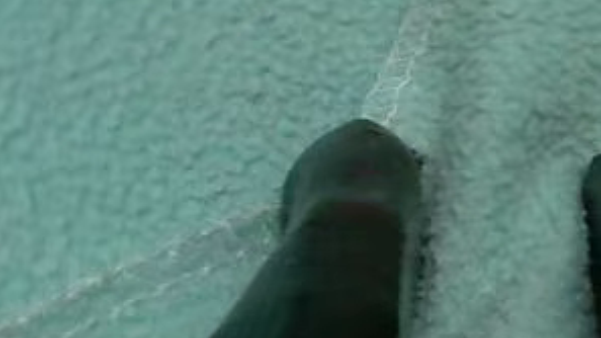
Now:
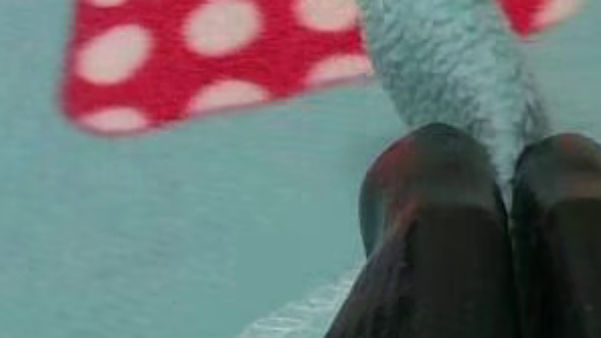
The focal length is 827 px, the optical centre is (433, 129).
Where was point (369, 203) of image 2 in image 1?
on the gripper
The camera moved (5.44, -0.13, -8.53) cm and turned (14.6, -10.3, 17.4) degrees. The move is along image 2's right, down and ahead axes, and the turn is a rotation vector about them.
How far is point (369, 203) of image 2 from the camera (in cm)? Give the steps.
In image 1: it moves with the camera, so can't triangulate
Depth: about 9.2 cm
